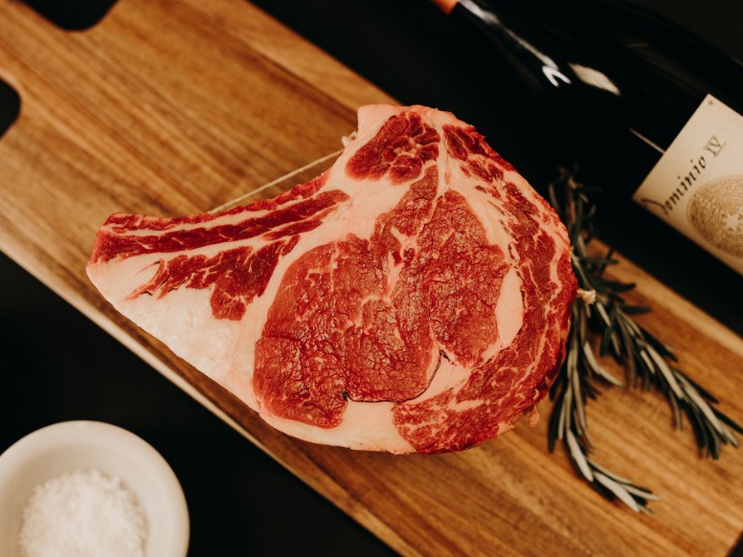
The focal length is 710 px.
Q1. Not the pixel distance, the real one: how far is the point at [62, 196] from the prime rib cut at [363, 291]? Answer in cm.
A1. 17.4 centimetres

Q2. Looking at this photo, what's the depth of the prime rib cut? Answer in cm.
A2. 27.8 centimetres

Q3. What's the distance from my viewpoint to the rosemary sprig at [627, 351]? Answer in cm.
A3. 34.4 centimetres

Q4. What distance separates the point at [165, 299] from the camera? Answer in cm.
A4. 28.3 centimetres

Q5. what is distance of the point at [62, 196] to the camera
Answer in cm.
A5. 36.0 centimetres

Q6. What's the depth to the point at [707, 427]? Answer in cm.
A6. 34.0 centimetres

